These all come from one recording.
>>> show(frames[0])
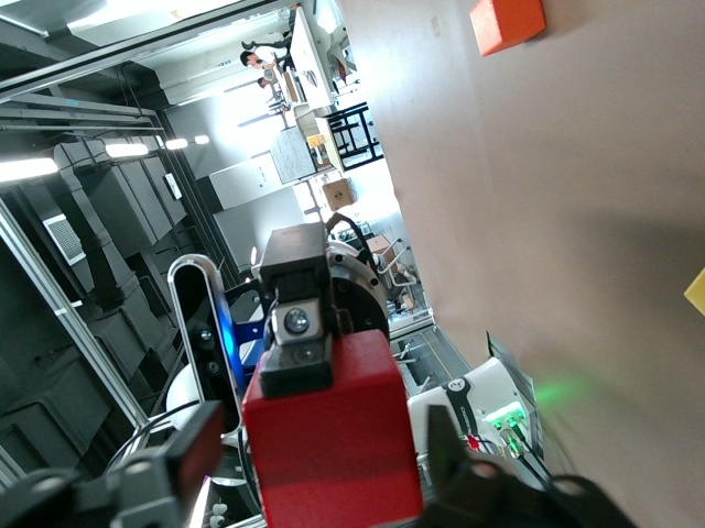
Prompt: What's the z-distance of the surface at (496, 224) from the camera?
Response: 70.9 cm

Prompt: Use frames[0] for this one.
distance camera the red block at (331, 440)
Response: 14.2 cm

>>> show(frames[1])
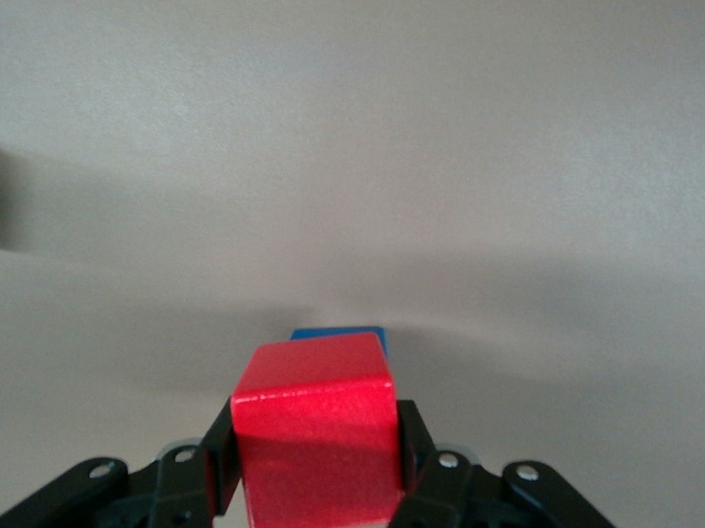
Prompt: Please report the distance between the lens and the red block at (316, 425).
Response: 13.4 cm

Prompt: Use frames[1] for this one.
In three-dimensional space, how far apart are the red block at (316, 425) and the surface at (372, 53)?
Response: 17.2 cm

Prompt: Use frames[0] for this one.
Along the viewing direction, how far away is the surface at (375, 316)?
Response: 27.0 cm

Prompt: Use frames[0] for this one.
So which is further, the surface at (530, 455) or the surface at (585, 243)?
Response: The surface at (530, 455)

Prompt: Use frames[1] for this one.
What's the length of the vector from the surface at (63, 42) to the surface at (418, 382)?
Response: 25.1 cm

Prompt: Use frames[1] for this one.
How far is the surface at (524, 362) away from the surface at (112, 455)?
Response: 24.0 cm

